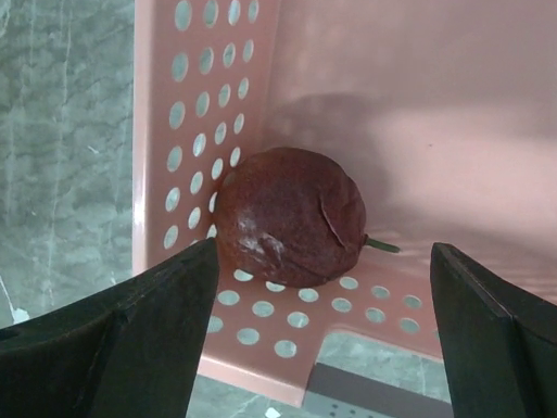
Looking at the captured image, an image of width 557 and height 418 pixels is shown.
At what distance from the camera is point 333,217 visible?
177 mm

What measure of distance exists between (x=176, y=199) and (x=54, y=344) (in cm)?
9.6

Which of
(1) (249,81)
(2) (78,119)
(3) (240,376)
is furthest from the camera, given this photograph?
(2) (78,119)

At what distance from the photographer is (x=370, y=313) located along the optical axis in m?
0.196

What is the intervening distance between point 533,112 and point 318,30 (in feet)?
0.305

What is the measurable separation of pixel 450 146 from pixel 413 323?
0.251 ft

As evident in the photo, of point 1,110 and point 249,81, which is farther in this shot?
point 1,110

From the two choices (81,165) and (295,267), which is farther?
(81,165)

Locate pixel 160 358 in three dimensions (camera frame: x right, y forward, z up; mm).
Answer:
(-25, 109, -33)

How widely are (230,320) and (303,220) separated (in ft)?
0.157

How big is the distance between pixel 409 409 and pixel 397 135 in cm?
10.8

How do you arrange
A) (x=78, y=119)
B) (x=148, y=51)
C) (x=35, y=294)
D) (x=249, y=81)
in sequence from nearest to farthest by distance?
(x=148, y=51) < (x=249, y=81) < (x=78, y=119) < (x=35, y=294)

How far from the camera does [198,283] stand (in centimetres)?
13.5

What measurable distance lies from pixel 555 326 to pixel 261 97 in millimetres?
157

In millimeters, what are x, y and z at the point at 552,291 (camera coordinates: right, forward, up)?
(126, 204, -38)

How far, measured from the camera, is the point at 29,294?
1.054 feet

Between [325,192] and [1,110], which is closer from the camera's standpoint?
[325,192]

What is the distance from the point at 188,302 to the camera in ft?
0.417

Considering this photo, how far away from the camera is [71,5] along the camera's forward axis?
225 millimetres

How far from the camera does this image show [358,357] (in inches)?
10.20

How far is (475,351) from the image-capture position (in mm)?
96

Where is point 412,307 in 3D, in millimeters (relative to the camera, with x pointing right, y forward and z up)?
(58, 201, -43)

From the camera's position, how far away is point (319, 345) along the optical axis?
0.180 metres
